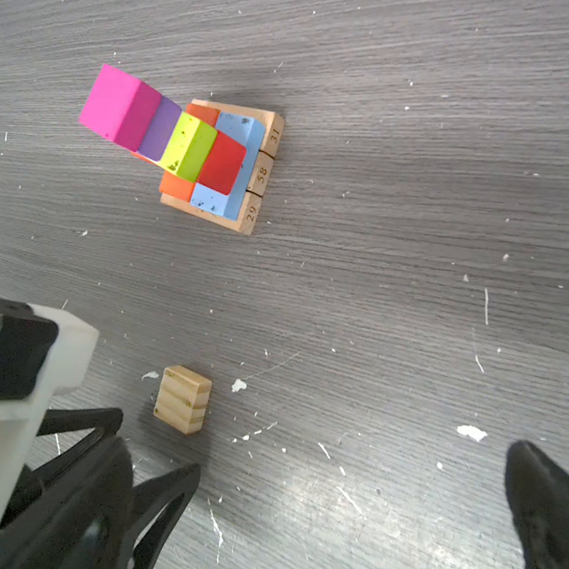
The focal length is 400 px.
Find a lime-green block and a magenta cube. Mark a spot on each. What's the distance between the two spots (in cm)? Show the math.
Lime-green block: pixel (188, 148), depth ≈ 20.7 cm
Magenta cube: pixel (121, 109), depth ≈ 18.7 cm
Gap across the image ≈ 2.9 cm
Depth gap = 20.7 − 18.7 = 2.0 cm
Distance = √(gap across the image² + depth gap²) = √(2.9² + 2.0²) = 3.5 cm
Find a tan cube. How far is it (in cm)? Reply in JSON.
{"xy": [184, 387], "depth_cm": 25.2}
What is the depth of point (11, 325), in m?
0.152
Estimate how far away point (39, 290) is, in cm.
35.2
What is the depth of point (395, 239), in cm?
22.6
